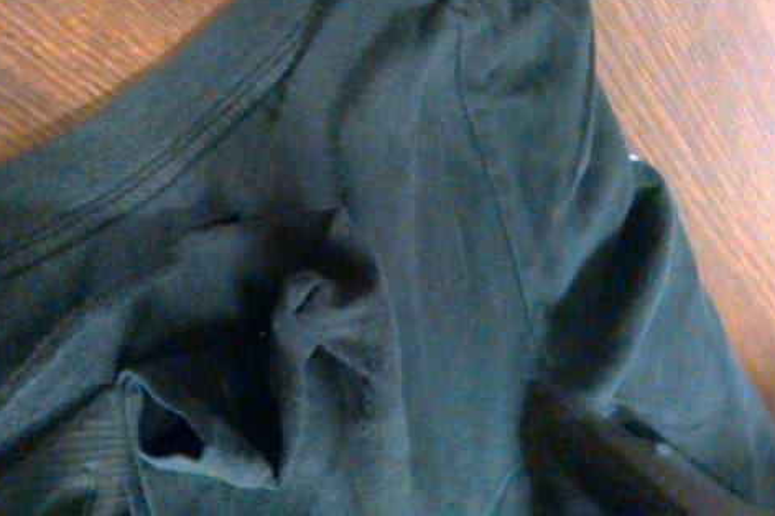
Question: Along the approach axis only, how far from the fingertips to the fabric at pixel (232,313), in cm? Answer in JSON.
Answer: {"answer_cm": 5.2}

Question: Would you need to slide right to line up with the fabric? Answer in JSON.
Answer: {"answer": false}

